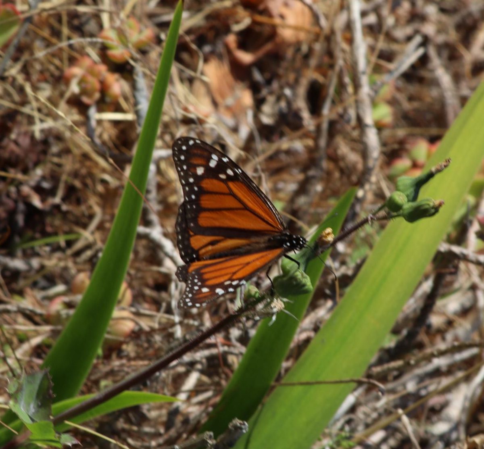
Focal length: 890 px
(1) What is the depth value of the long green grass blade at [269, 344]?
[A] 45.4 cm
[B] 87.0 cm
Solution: A
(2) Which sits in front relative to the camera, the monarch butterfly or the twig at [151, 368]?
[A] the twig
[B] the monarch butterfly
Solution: A
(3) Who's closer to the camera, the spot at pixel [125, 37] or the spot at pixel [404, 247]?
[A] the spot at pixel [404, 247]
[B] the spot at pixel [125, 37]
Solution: A
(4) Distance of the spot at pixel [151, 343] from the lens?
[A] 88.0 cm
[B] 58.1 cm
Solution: B
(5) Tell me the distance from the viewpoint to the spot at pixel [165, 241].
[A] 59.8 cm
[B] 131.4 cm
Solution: A
